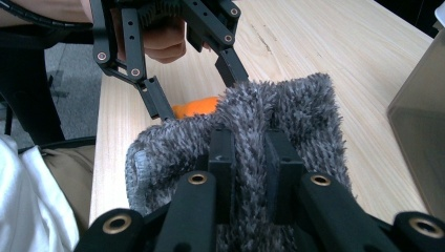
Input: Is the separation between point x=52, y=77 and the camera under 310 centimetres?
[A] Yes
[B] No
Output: A
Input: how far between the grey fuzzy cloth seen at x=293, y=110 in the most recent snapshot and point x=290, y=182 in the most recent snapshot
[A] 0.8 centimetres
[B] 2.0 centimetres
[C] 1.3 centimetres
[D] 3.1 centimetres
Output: D
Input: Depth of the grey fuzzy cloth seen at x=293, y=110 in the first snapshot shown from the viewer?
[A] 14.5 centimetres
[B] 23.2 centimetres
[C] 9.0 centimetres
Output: C
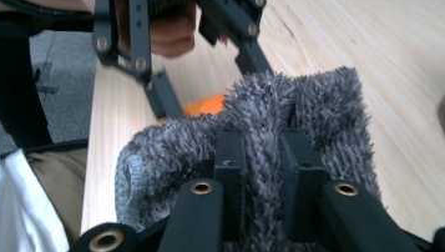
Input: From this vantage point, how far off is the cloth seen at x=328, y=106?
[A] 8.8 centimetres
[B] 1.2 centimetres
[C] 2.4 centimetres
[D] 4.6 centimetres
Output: A
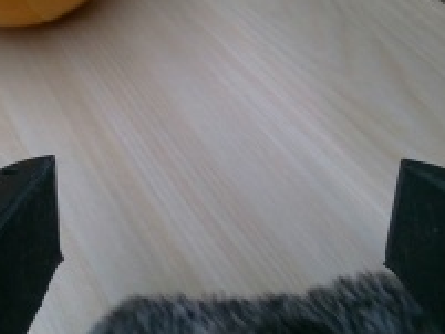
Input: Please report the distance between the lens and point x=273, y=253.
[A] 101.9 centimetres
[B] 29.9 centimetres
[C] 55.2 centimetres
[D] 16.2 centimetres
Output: D
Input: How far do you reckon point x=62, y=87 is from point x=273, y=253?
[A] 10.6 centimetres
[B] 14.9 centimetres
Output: A
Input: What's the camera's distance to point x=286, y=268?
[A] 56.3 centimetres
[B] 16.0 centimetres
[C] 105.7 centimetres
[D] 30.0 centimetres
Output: B
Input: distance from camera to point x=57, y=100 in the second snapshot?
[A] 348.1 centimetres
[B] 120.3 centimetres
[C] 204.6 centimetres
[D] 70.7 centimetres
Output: B
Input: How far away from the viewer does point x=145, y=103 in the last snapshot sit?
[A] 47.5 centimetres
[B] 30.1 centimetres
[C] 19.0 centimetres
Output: C
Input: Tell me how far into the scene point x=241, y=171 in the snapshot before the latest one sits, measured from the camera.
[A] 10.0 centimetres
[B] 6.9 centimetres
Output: B
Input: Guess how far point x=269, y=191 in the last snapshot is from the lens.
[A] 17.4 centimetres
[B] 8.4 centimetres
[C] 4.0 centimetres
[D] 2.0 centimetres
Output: A
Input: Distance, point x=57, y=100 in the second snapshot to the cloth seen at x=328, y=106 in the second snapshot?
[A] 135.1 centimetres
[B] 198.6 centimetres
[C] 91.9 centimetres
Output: A
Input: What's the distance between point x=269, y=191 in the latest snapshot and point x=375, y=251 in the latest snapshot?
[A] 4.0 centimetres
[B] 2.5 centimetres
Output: A
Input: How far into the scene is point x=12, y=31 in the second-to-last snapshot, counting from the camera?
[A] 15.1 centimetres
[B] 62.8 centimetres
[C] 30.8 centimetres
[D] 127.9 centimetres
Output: C
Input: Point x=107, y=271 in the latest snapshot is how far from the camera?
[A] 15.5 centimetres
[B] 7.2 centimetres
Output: A
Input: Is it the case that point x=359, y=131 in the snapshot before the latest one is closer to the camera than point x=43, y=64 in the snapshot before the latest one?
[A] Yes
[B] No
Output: A
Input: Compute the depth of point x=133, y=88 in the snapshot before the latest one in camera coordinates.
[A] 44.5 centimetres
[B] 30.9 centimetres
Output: B
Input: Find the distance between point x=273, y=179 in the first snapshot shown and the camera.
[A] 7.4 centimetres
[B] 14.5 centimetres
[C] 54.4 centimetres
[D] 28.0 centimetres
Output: A
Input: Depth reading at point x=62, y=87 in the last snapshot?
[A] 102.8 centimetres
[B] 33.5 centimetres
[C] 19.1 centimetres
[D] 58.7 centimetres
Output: C
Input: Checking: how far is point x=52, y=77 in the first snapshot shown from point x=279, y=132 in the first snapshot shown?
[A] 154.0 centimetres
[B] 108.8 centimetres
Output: A
